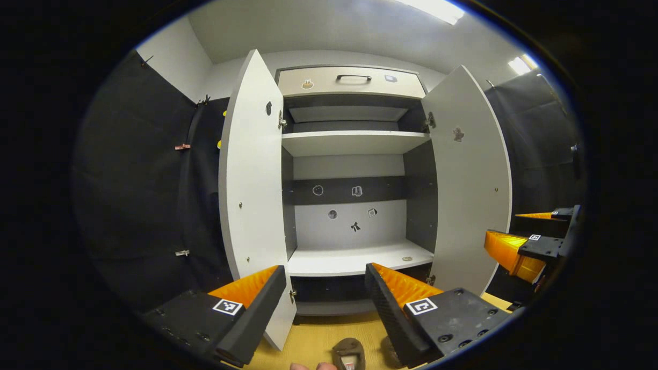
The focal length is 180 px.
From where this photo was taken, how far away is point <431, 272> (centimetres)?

41.5 cm

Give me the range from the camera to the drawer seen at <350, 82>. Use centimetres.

48.4 cm

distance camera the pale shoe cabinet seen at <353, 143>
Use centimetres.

56.6 cm

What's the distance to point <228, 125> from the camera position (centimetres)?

20.2 cm

